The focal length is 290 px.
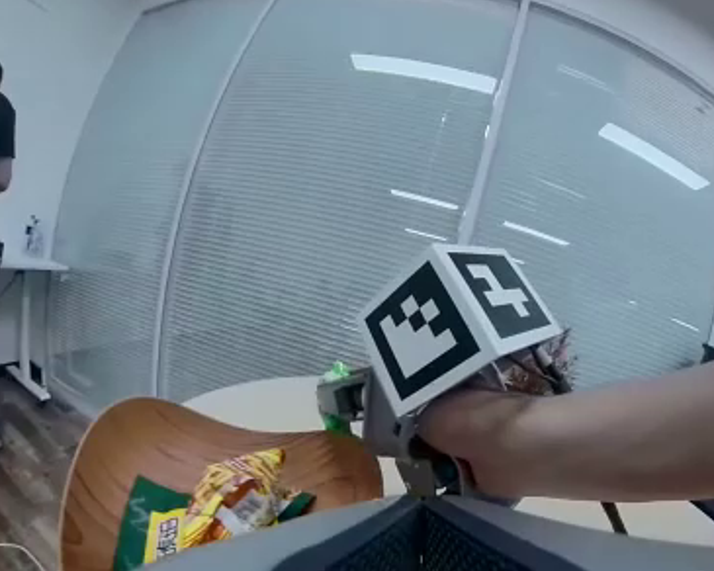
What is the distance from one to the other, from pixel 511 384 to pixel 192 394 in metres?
1.183

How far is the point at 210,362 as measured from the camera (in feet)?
3.604

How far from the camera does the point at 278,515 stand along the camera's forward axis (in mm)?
192

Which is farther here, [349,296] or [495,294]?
[349,296]

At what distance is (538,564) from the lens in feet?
0.132

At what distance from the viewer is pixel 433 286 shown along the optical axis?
0.447 feet

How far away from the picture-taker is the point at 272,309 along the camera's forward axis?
1.053 meters

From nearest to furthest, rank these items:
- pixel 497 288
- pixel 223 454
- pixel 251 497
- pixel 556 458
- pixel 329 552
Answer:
1. pixel 329 552
2. pixel 556 458
3. pixel 497 288
4. pixel 251 497
5. pixel 223 454

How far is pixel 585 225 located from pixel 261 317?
1.174 meters

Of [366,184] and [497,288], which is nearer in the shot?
[497,288]

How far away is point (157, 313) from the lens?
116.0 centimetres

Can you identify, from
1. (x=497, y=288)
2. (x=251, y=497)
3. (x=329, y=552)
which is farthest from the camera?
(x=251, y=497)

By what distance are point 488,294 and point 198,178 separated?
1.331 m

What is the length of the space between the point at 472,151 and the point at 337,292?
2.170ft

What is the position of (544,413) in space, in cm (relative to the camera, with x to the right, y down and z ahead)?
(8.8, 5.8, 11.1)

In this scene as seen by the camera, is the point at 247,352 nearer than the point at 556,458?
No

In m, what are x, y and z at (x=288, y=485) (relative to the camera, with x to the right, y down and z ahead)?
(-0.071, 0.182, 0.237)

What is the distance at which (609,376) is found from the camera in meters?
0.756

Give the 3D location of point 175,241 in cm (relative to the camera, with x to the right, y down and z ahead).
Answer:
(-73.6, -19.9, 117.2)

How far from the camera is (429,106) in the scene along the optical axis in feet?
3.283

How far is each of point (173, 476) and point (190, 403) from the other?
23.3 cm

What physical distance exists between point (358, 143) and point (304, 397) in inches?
34.23

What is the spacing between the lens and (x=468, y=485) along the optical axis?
5.04 inches
